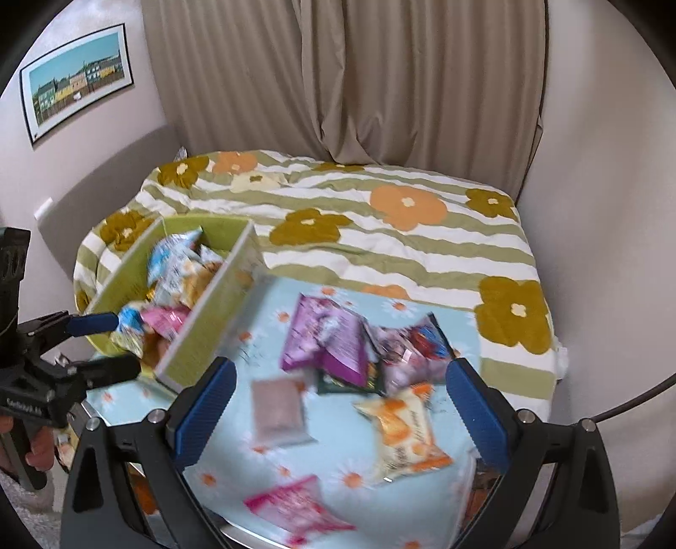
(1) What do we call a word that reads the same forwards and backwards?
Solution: It's called a palindrome.
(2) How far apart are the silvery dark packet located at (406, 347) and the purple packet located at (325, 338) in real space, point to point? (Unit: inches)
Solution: It comes to 3.8 inches.
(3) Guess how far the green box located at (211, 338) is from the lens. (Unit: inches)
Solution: Roughly 13.2 inches from the viewpoint.
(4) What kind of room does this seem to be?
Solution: A bedroom
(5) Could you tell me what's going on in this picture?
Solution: Black robot grippers with blue pads are positioned around a table with several snack packets and a box of more packets, with a flowery striped bed behind.
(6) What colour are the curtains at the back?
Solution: Greyish brown
